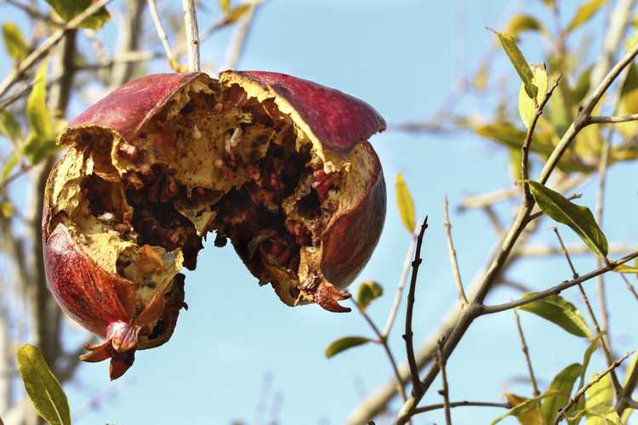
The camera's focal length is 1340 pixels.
Actual length of the slender twig located at (412, 306), please.
1) 0.05 m
2) 0.03 m
1
The brown branch located at (453, 255), length end to end?
1) 0.02 m
2) 0.03 m
2
The split pomegranate located at (203, 186) length?
1) 0.11 m
2) 0.20 m
1
